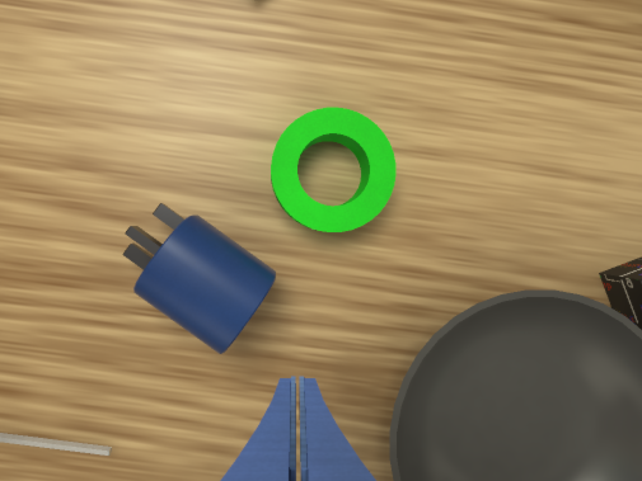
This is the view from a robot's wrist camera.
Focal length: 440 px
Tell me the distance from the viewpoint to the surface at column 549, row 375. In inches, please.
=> around 8.8 in
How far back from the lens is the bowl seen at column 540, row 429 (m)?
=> around 0.223 m
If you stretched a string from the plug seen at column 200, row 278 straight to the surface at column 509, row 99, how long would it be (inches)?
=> around 6.7 in
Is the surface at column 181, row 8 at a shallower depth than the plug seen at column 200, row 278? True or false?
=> false
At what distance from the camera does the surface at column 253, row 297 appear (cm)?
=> around 16.5 cm
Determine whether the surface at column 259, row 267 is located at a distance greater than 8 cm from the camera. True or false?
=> true
